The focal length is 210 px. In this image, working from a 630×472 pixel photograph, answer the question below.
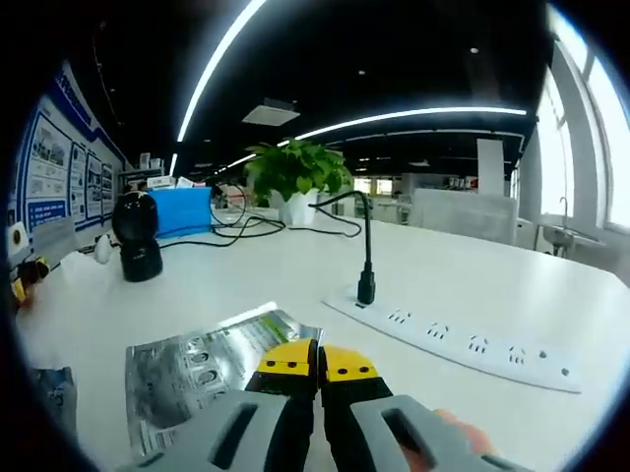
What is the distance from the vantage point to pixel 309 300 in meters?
0.223

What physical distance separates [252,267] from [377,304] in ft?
0.660

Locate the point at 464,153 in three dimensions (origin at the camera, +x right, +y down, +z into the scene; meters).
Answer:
(3.392, -2.221, 4.035)

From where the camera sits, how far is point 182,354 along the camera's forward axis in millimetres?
117

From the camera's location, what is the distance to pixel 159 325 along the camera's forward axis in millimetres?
143

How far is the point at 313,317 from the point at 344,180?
1.916 ft

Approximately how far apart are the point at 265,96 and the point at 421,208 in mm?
3593

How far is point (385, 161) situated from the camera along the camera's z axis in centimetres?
494.8

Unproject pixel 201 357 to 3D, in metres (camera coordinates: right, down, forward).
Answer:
(-0.096, 0.087, 0.120)

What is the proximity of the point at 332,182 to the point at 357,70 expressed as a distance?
9.047ft

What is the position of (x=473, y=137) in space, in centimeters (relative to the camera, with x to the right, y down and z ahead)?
(349.6, -253.6, 360.1)

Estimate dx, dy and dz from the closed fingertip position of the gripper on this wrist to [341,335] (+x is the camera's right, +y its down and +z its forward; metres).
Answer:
(0.000, 0.023, 0.037)

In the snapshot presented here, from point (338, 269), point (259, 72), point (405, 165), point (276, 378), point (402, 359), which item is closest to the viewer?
point (276, 378)

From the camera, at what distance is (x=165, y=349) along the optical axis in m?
0.115

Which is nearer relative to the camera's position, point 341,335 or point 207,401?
point 207,401

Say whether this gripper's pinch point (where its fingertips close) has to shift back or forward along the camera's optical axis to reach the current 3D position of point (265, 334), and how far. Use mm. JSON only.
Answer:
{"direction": "forward", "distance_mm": 32}

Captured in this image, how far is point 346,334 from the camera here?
0.543ft

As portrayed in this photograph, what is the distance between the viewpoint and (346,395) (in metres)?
0.061

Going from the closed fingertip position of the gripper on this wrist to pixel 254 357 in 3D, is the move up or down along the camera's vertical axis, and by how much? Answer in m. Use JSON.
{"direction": "down", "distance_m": 0.030}

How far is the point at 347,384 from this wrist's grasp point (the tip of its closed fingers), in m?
0.060

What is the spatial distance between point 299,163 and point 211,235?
0.346m

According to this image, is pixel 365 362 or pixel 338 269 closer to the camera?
pixel 365 362

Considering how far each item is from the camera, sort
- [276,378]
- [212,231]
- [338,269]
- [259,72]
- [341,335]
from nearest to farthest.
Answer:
[276,378] → [341,335] → [338,269] → [212,231] → [259,72]

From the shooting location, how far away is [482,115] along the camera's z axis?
2621 mm

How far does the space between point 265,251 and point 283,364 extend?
13.62 inches

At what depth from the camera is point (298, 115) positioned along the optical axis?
3510mm

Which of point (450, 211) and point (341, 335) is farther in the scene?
point (450, 211)
